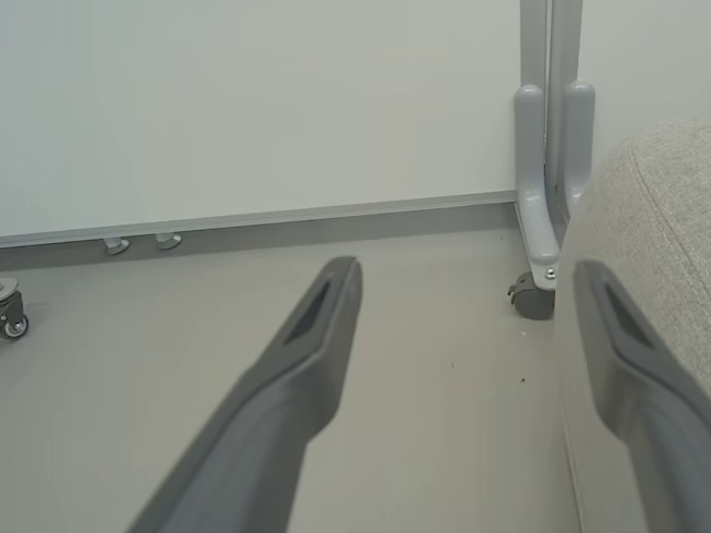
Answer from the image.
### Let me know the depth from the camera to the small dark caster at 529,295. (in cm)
63.3

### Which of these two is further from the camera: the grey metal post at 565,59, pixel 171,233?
pixel 171,233

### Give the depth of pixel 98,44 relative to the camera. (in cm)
69.0

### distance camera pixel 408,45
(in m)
0.641

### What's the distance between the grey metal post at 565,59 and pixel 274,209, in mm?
462

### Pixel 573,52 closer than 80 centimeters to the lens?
yep

